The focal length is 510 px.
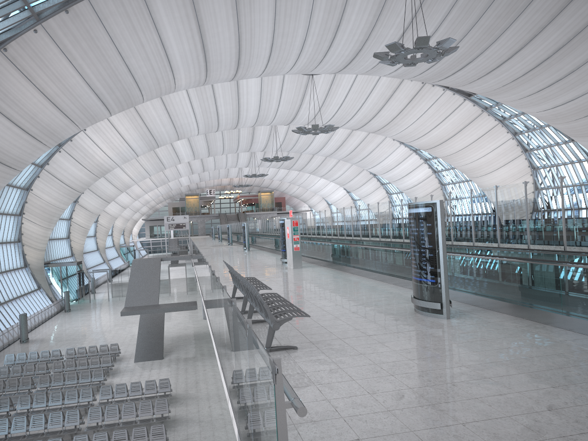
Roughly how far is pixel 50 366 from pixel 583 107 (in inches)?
1464

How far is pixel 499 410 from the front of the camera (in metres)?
4.22

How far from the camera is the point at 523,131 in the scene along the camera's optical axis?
48.3 metres

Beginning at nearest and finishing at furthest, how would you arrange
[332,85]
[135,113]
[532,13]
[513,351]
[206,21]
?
[513,351] → [206,21] → [532,13] → [135,113] → [332,85]

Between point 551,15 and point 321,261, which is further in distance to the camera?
point 551,15

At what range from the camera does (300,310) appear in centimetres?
701

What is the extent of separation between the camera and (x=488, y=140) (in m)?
50.7

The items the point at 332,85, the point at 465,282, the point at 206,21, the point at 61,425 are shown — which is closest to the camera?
the point at 465,282

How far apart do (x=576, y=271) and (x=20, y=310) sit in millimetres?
40383

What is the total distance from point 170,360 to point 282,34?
18.6 metres

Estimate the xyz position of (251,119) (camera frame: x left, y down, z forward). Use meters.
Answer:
(4.12, -9.70, 49.01)

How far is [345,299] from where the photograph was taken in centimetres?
1063

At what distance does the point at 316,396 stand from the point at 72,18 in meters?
23.6

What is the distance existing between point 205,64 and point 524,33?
18897 millimetres

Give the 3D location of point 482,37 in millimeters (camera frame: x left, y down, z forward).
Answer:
(-11326, -10981, 30576)

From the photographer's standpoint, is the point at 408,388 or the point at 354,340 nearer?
the point at 408,388

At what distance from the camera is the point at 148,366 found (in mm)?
25112

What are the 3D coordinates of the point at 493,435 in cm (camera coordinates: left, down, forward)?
(-147, 158, 375)

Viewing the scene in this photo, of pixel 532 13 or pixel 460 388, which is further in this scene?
pixel 532 13

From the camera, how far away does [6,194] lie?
126 ft

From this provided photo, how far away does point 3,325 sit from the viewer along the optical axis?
33882mm

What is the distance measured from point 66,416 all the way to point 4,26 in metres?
16.0

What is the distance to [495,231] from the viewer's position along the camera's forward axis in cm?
1102
